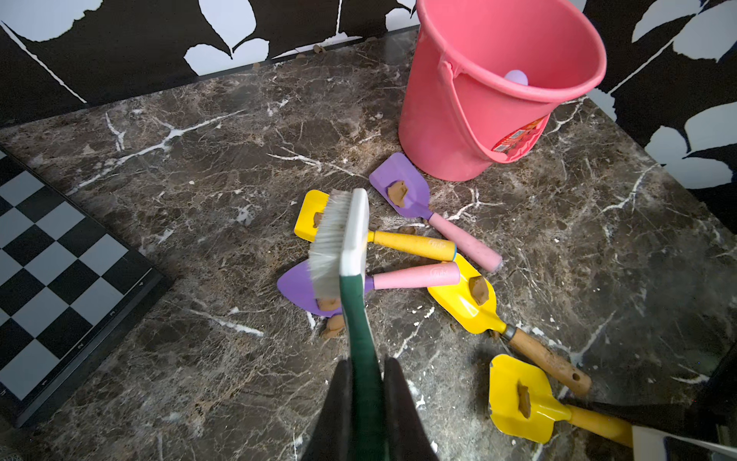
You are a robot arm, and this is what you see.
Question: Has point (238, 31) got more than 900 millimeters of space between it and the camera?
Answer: No.

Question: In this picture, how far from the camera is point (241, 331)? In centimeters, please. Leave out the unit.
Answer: 28.3

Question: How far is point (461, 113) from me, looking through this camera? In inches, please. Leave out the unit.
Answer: 10.2

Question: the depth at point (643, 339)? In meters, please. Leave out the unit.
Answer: 0.345

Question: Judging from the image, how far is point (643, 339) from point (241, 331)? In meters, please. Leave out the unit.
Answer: 0.512

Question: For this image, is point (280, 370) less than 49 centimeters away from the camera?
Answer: Yes.

